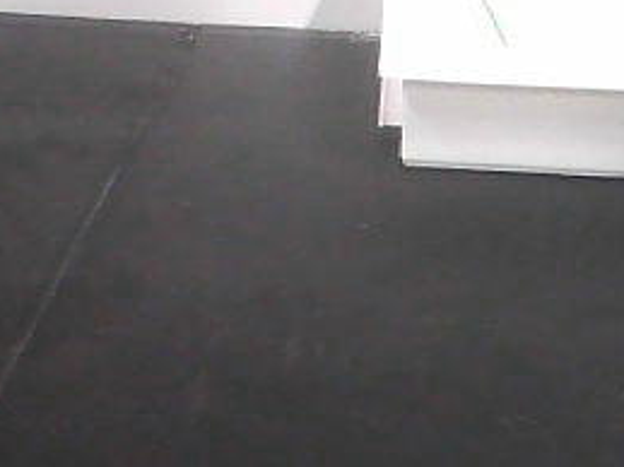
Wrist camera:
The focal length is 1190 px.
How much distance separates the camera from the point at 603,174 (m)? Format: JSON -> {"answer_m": 0.568}
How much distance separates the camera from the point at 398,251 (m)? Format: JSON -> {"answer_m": 0.497}
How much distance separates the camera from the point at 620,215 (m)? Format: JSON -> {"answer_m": 0.532}
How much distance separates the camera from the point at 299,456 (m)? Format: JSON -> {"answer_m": 0.376}
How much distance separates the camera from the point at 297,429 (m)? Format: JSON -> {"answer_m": 0.387}
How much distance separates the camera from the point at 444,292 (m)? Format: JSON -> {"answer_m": 0.469}
